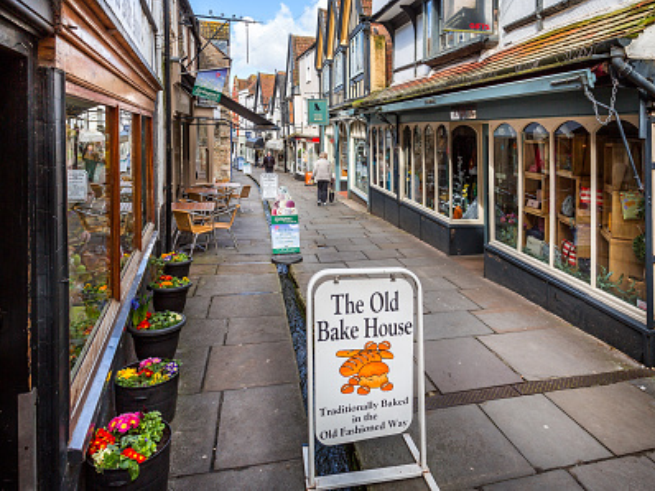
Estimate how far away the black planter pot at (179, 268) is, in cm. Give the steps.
Endpoints: (163, 270), (190, 266)
Real span ≈ 38.1 cm
Span in the image = √((190 − 163)² + (270 − 266)²) = 27 px
Focal length ≈ 530 px
Distance from the camera = focal length × real span ÷ span in the image = 530 × 38.1 ÷ 27 = 747.9 cm
